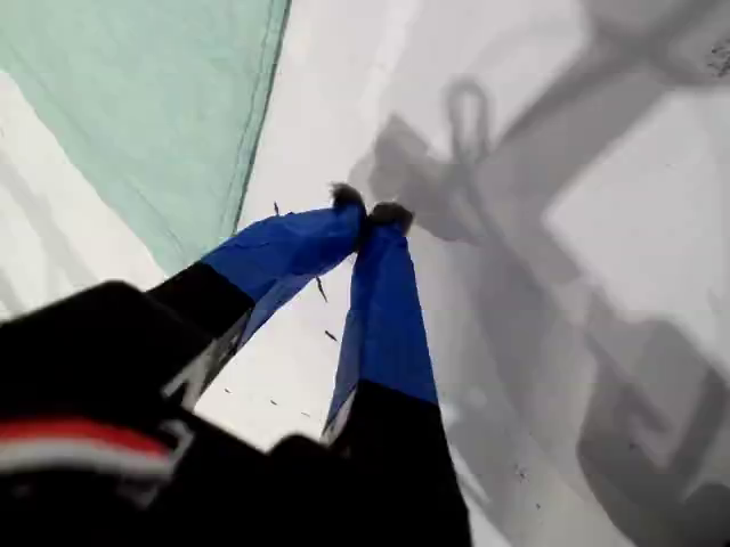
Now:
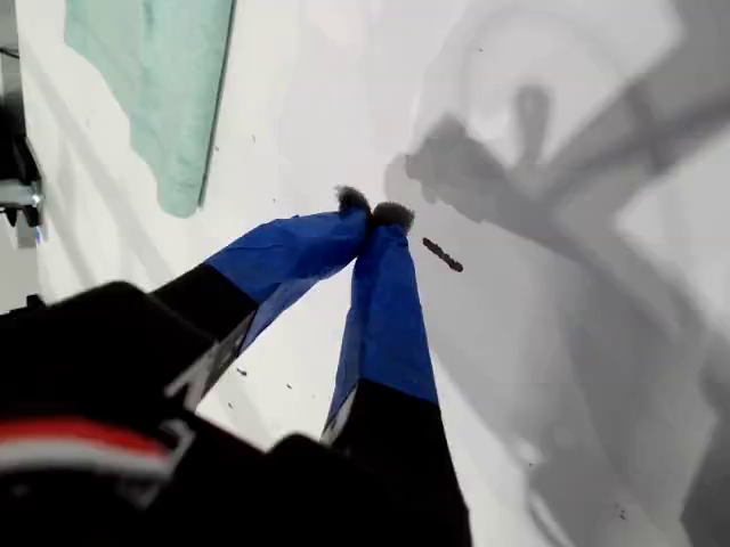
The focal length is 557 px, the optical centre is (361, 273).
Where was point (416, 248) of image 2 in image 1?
hidden
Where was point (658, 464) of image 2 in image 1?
[553, 414]
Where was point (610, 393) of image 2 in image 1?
[512, 355]
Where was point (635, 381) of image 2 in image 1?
[532, 342]
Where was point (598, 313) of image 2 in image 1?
[499, 284]
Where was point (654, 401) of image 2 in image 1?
[547, 359]
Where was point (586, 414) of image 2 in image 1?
[493, 375]
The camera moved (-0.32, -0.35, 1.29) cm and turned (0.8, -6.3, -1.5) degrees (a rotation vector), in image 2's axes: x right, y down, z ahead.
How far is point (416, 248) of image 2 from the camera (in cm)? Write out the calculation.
In image 1: hidden, so can't triangulate
Depth ~ 19.0 cm
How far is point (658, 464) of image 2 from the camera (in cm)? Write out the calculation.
In image 1: (553, 414)
Lens distortion: small
Without the rotation = (553, 414) rotated by (-0.8, 6.3, 1.5) degrees = (621, 435)
Parallax in x = 621 - 658 = -37 px
Pixels from centre = 621 - 361 = 260 px
Depth = (focal length * move right - pixels from centre * move ahead) / parallax = (557 * (-0.32) - 260 * 1.29) / (-37) = (-178.24 - 335.4) / (-37) = -513.64 / (-37) = 13.9 cm
